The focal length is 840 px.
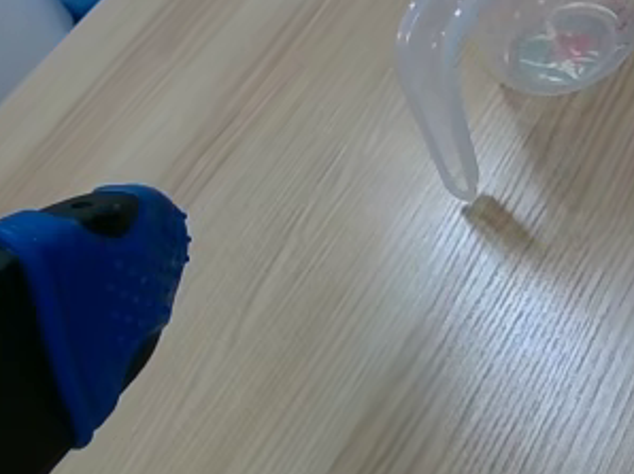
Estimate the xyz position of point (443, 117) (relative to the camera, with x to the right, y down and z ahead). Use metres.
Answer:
(0.051, -0.048, 0.329)

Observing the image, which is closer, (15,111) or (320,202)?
(320,202)

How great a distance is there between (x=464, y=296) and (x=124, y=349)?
239 mm

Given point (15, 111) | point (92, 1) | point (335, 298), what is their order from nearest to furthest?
point (335, 298) < point (15, 111) < point (92, 1)

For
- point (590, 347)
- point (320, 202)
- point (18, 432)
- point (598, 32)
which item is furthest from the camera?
point (320, 202)

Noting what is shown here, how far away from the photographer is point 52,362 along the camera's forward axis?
3.90 inches

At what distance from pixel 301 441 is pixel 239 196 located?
0.148 metres

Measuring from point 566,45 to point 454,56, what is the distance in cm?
5.7

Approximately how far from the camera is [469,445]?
297 mm

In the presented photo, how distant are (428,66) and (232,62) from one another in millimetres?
215

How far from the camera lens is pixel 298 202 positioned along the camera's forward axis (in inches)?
16.26

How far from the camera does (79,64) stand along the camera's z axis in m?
0.598

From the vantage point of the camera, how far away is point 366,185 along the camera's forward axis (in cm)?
39.7

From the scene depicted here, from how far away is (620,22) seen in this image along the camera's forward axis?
33.8 cm

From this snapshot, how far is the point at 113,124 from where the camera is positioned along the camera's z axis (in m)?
0.533

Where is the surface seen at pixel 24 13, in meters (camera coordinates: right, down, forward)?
(-0.607, -0.473, 1.843)

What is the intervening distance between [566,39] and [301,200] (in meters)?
0.150

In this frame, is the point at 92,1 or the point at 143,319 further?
the point at 92,1

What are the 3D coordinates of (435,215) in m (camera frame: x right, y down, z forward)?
(0.052, -0.009, 0.366)

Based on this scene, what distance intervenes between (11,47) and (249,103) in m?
1.353

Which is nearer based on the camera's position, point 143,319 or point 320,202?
point 143,319

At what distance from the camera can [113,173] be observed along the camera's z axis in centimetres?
50.1

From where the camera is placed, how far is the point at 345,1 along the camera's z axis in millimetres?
498
